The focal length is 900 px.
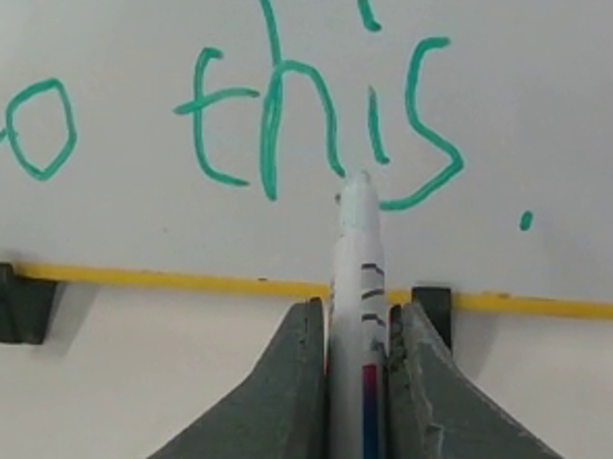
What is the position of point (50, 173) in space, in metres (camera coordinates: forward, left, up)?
(0.318, 0.088, 0.020)

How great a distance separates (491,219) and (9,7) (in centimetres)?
16.9

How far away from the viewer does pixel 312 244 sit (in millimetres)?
304

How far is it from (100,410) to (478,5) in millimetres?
197

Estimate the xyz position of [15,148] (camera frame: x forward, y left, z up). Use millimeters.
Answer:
(318, 100, 28)

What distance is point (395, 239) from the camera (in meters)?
0.296

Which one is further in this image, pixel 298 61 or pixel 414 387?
pixel 298 61

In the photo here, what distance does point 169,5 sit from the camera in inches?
11.01

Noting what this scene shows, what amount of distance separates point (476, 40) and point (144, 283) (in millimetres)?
149

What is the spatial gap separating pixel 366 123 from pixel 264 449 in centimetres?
20.3

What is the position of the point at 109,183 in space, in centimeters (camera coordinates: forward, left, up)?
(31.4, 6.7, 1.6)

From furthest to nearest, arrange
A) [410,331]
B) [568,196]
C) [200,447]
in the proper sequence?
[568,196] > [410,331] > [200,447]

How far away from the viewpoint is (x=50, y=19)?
0.957 ft

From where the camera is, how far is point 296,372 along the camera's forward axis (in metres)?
0.109

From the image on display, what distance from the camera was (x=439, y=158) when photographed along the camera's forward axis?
280mm

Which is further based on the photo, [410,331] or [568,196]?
[568,196]

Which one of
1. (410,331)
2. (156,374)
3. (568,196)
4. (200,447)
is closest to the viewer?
(200,447)

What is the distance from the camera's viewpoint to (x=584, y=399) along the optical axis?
0.303 m

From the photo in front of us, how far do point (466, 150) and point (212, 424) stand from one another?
0.196m

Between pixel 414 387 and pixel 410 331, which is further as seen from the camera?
pixel 410 331

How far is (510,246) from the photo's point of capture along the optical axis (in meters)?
0.287

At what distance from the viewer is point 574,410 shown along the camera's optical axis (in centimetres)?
30.1

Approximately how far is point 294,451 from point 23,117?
25.1 centimetres
